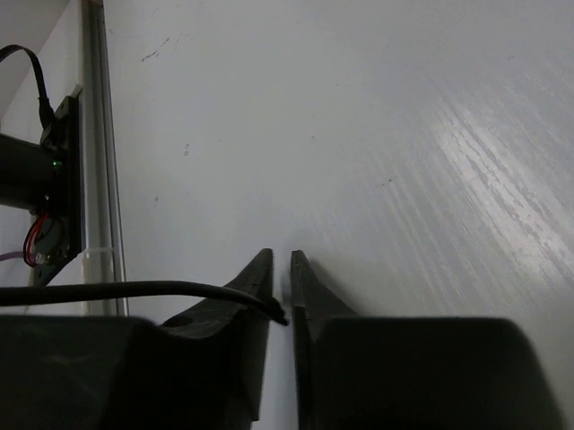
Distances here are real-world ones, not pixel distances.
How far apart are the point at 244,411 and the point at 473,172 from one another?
99 millimetres

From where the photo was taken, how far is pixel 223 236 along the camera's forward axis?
0.186m

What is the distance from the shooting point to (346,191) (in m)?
0.145

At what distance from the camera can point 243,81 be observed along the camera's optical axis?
0.207m

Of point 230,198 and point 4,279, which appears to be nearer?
point 230,198

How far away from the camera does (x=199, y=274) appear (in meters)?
0.191

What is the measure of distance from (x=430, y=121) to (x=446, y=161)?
1.8 centimetres

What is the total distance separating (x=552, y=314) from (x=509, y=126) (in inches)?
2.30

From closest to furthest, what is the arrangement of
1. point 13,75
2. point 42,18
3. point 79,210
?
point 79,210 → point 42,18 → point 13,75

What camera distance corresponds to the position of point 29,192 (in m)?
0.310

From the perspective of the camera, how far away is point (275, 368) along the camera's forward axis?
5.78 inches

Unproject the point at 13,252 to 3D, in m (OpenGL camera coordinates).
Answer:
(-0.322, -0.045, -0.398)

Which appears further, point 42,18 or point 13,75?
point 13,75

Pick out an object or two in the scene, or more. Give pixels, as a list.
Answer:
- thin dark cable (161, 289)

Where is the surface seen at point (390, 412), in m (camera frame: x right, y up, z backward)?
(0.008, -0.017, -0.029)

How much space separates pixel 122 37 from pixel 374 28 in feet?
0.982

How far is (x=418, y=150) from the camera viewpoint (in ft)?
0.427

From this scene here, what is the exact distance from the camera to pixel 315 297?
0.300 feet
